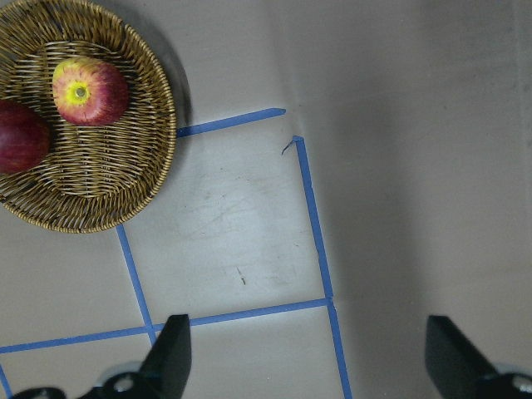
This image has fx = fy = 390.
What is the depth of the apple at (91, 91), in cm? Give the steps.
True span ≈ 6.5 cm
Opposite edges: (91, 58), (91, 125)
Span in the image = 125 - 58 = 67 px
Distance = focal length × true span / span in the image = 390 × 6.5 / 67 = 37.8 cm
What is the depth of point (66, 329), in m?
0.514
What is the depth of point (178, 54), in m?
0.425
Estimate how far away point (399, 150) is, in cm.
42.9
